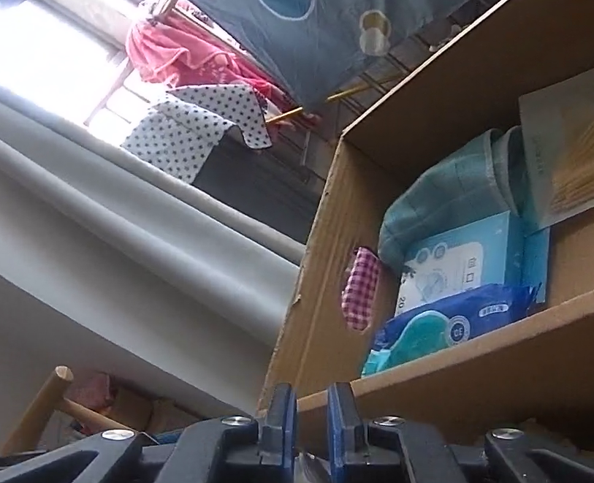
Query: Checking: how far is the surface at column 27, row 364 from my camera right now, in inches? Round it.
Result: Depth: 63 inches.
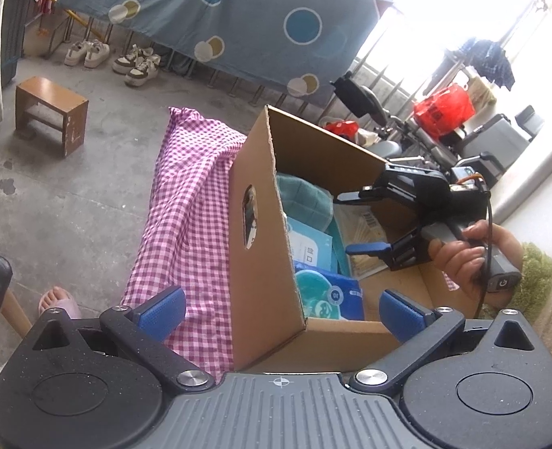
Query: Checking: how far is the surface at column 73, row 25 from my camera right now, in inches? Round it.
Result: Depth: 48 inches.
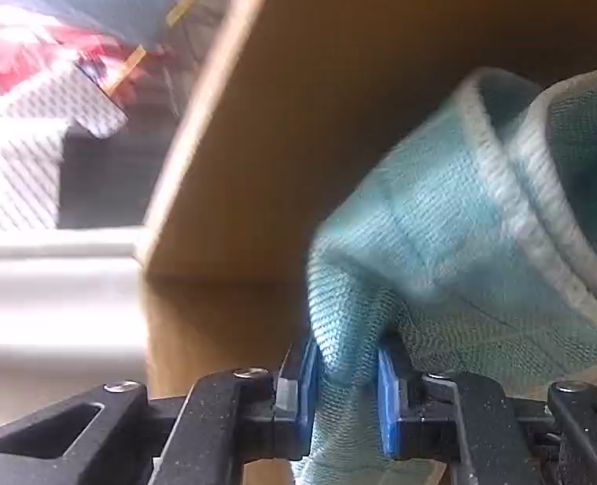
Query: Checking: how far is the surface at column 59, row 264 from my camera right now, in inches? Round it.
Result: Depth: 41 inches.
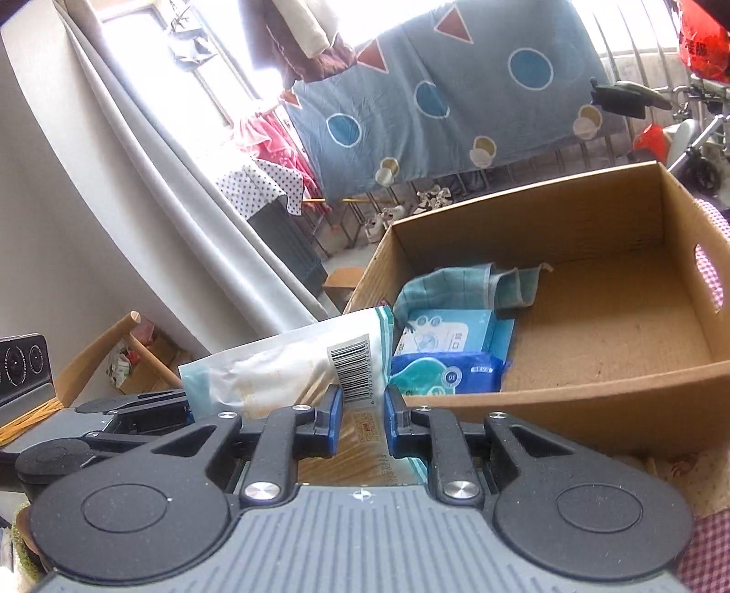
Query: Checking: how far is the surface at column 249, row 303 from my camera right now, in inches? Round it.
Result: Depth: 47 inches.
